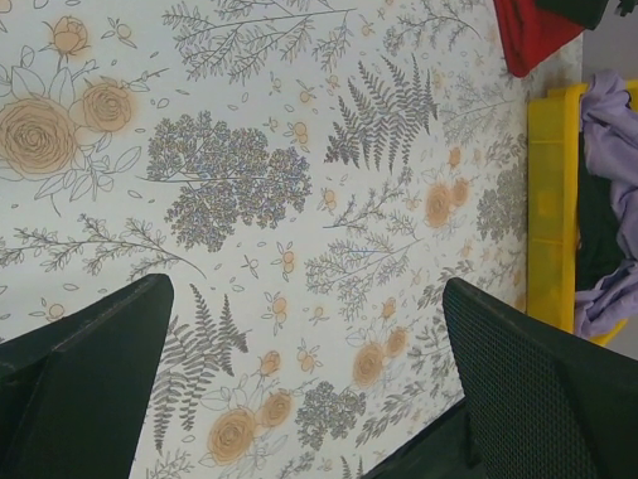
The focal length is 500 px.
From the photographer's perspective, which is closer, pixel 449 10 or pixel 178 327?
pixel 178 327

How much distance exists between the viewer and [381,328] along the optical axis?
1.513ft

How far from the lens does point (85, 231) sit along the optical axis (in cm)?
26.9

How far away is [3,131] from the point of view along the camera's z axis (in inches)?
9.30

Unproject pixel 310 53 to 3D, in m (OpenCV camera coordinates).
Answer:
(-0.006, -0.138, 0.362)

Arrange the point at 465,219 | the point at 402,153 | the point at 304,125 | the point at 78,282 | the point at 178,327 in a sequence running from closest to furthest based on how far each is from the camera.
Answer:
the point at 78,282
the point at 178,327
the point at 304,125
the point at 402,153
the point at 465,219

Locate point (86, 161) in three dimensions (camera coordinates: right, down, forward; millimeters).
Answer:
(-127, -42, 265)

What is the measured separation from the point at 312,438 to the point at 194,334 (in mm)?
156

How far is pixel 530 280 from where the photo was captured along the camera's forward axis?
0.655m

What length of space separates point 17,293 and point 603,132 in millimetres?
629

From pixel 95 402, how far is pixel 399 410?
439mm

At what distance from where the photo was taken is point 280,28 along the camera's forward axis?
0.341 meters

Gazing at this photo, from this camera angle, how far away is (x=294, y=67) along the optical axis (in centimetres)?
35.5

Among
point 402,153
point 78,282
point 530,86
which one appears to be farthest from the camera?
point 530,86

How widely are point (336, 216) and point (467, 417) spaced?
1.126 feet

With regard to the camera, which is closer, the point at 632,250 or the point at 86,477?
the point at 86,477

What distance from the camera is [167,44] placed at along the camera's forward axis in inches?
11.32

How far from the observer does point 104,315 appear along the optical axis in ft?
0.347

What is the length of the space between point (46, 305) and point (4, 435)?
216 mm

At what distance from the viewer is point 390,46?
422 mm

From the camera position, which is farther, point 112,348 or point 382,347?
point 382,347

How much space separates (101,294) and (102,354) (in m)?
0.195

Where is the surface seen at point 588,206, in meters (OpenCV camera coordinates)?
(0.320, -0.040, 0.591)
